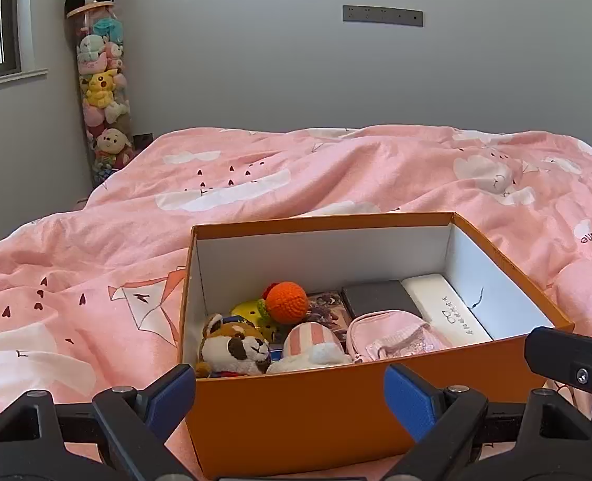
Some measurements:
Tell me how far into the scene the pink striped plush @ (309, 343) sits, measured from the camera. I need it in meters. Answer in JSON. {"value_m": 0.314}
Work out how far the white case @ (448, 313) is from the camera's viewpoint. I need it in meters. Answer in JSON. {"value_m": 0.401}
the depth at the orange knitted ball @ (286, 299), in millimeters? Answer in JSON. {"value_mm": 383}
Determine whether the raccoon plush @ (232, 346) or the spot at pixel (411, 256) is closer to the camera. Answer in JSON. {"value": "raccoon plush @ (232, 346)"}
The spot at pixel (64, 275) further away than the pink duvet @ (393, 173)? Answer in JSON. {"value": false}
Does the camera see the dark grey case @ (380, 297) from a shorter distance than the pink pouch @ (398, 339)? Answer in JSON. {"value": false}
